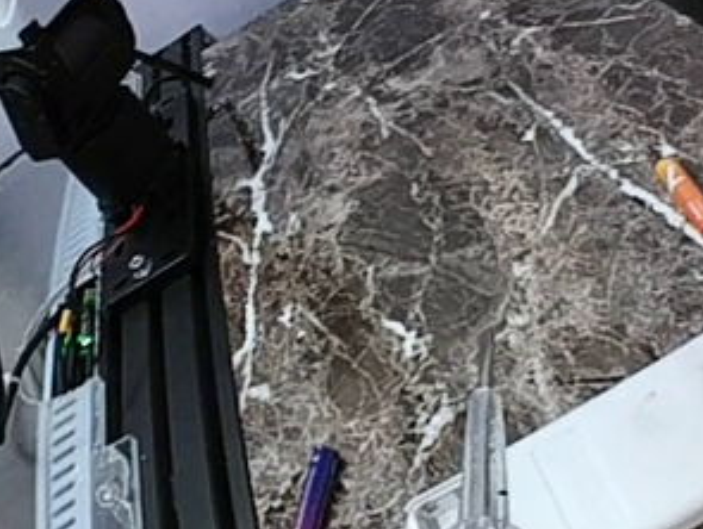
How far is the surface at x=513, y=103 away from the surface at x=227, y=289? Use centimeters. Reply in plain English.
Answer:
I get 17.3cm.
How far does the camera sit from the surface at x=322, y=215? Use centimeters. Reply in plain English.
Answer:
Its depth is about 41.8cm.
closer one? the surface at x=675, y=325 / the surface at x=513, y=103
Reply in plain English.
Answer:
The surface at x=675, y=325 is closest.
